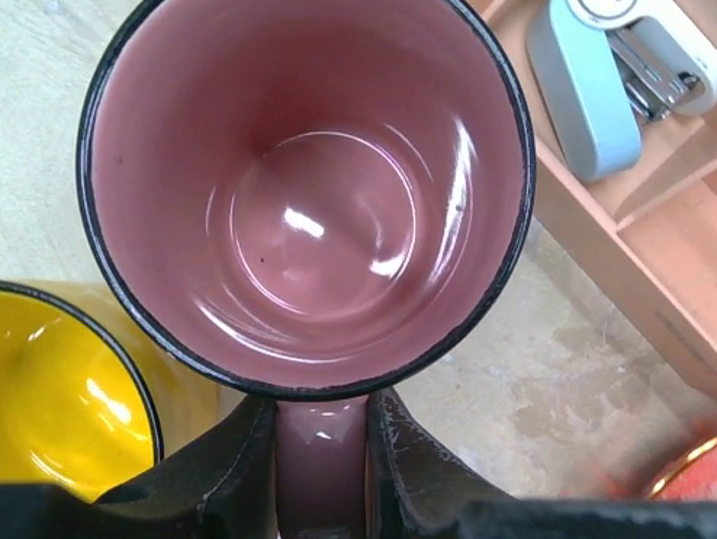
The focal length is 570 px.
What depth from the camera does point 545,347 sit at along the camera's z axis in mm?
227

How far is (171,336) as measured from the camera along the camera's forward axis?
10.9 centimetres

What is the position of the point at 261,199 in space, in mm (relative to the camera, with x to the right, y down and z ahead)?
(-25, -18, 147)

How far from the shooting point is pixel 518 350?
22.7 cm

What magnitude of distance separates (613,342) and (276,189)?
0.517ft

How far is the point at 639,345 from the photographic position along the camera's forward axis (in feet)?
0.752

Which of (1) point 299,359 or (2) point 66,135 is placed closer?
(1) point 299,359

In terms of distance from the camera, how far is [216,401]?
21.4cm

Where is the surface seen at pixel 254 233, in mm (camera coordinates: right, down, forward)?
(-27, -9, 146)

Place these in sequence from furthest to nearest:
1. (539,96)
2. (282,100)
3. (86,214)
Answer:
(539,96), (282,100), (86,214)

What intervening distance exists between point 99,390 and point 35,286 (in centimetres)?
9.0

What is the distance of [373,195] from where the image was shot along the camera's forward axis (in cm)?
14.6

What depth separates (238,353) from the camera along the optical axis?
0.386 ft

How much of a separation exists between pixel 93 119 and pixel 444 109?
0.232 feet

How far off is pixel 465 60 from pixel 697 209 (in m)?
0.168

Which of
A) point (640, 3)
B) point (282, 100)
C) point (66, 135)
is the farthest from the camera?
point (66, 135)

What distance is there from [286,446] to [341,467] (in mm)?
12

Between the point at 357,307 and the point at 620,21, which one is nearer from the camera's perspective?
the point at 357,307

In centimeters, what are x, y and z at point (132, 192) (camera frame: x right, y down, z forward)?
(-4.7, -1.6, 11.9)

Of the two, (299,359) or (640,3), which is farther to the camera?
(640,3)

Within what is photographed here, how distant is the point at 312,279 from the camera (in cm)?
14.5

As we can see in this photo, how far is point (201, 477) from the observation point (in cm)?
7.9

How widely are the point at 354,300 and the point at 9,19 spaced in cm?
18.8
